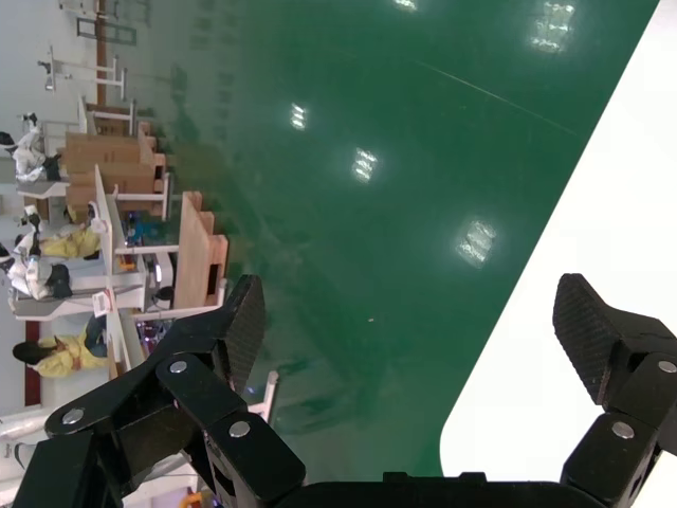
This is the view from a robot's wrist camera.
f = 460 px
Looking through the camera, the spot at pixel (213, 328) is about 0.128 m away.
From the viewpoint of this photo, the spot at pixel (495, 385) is 0.343 m away.
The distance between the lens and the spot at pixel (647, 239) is 0.240 m.
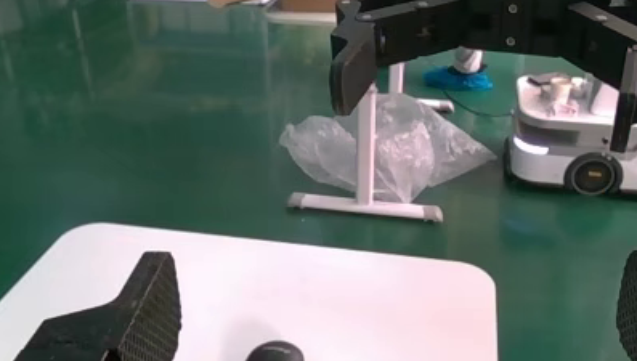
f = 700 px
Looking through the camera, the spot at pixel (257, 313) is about 0.784 m away.
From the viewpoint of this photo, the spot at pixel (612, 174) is 2.032 m away.
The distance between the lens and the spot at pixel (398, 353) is 0.727 m.
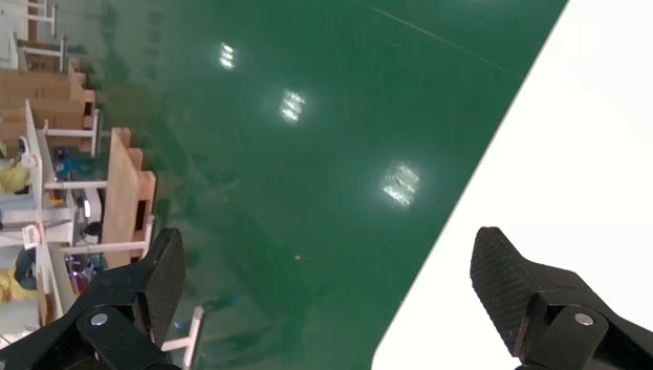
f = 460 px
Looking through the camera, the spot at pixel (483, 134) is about 0.309 m away.
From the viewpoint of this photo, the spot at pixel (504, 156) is 0.290 m away.
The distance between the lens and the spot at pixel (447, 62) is 0.329 m.
